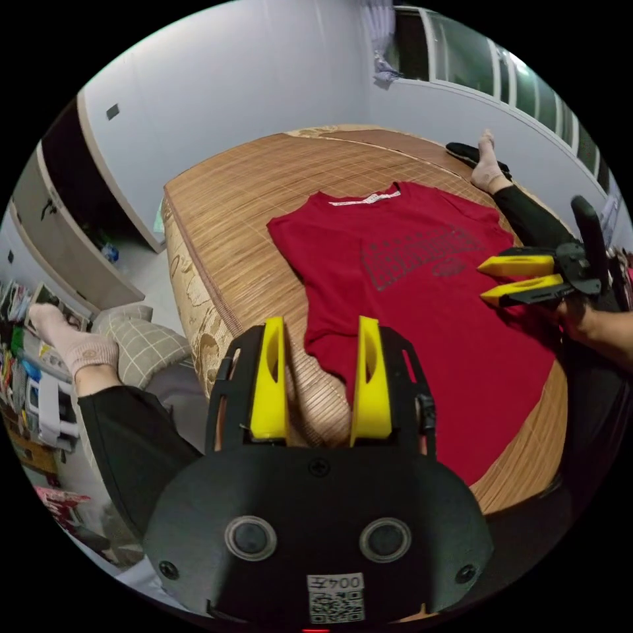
Does pixel [457, 286] appear deeper in the image than pixel [281, 221]? (Y/N) Answer: N.
I'd like to know which is nearer the camera: pixel [194, 211] or pixel [221, 314]. Answer: pixel [221, 314]
how far between pixel [345, 413] and pixel [221, 314]
(in millimetres) Digits only. Answer: 184
What's the distance from my viewpoint to pixel [345, 413]? (in millimetres) Digits only. Answer: 157
